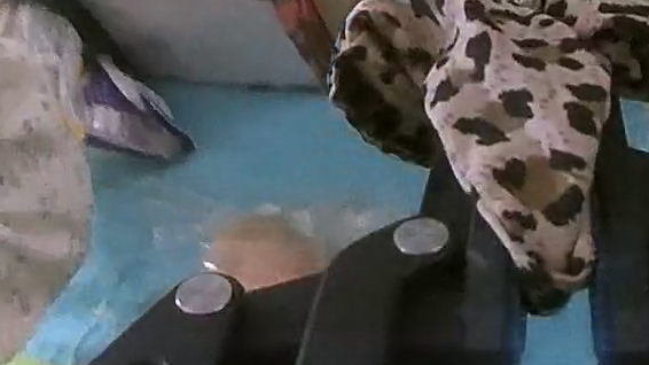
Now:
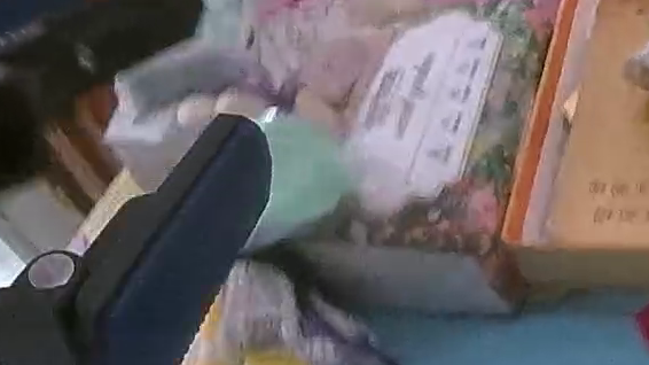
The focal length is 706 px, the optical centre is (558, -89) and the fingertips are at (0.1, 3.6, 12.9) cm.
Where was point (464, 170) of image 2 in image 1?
out of view
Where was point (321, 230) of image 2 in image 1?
out of view
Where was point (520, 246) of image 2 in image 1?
out of view
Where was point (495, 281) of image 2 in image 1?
[298, 35]
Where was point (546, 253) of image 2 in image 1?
out of view
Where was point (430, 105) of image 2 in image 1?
out of view
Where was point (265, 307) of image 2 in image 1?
[41, 55]
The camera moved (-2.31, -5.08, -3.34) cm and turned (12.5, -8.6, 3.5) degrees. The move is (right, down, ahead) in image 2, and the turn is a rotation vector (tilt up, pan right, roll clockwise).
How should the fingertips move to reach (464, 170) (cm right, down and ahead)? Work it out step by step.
Match in image 1: out of view, so can't triangulate
Depth by eye ≈ 25.3 cm
Right of the camera ≈ -3.5 cm
Down from the camera ≈ 9.8 cm
From the fingertips = (right, down, depth) − fingertips = (-3.5, 9.8, 25.3) − (0.1, 3.6, 12.9) = (-3.6, 6.2, 12.4) cm
Between the fingers? no
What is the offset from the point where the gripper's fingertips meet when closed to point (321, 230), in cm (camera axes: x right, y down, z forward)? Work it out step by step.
Match in image 1: out of view, so can't triangulate
Depth by eye ≈ 24.1 cm
Right of the camera ≈ -9.1 cm
Down from the camera ≈ 12.3 cm
From the fingertips = (right, down, depth) − fingertips = (-9.1, 12.3, 24.1) − (0.1, 3.6, 12.9) = (-9.2, 8.7, 11.2) cm
Between the fingers? no
